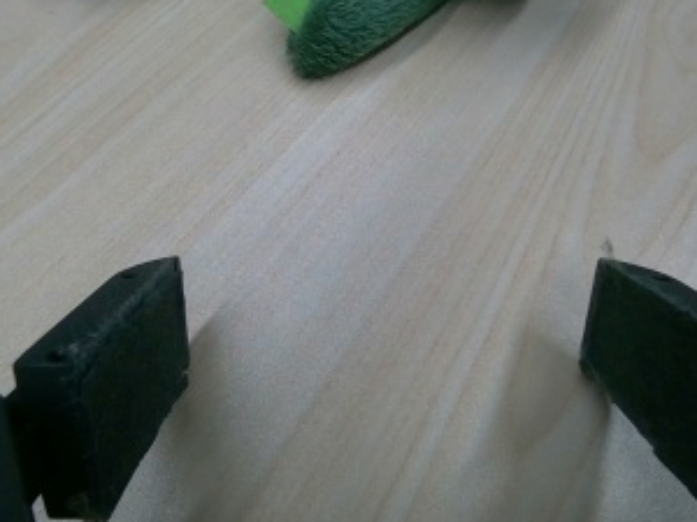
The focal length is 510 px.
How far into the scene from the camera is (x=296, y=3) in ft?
0.455

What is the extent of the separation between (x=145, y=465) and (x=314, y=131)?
0.284ft

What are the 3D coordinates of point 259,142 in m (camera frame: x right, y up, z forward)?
(-0.023, 0.031, 0.129)

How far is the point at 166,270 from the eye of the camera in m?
0.081

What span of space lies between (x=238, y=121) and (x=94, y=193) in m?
0.040

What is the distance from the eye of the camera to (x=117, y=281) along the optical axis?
7.8 cm

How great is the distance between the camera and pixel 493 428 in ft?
0.322

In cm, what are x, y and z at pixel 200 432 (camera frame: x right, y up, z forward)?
(-2.8, -3.3, 9.7)

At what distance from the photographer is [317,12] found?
13.1cm

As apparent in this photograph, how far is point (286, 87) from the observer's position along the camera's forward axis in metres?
0.139

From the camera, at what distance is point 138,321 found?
72 mm

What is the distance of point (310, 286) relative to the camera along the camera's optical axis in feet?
0.365

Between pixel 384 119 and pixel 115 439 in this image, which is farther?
pixel 384 119

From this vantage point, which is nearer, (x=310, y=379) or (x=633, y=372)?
(x=633, y=372)

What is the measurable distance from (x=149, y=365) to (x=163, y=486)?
31mm

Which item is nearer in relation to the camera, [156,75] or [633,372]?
[633,372]

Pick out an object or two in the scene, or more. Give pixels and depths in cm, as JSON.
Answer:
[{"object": "garment", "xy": [361, 22], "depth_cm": 13.5}]

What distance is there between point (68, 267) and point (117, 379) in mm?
58
